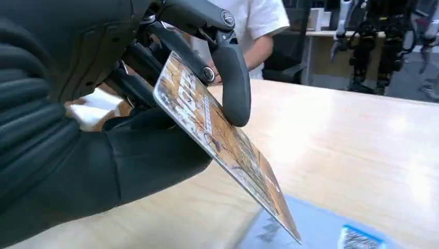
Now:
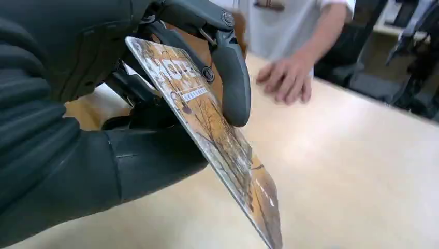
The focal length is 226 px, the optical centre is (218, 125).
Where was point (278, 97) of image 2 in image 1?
hidden
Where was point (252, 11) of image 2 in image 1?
hidden
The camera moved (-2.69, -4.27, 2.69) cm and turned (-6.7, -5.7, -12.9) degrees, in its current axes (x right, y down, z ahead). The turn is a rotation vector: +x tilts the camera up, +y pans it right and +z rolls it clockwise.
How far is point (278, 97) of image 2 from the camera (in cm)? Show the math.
Match in image 1: hidden, so can't triangulate
Depth ≈ 42.1 cm
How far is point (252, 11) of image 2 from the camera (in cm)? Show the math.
Match in image 1: hidden, so can't triangulate
Depth ≈ 80.8 cm
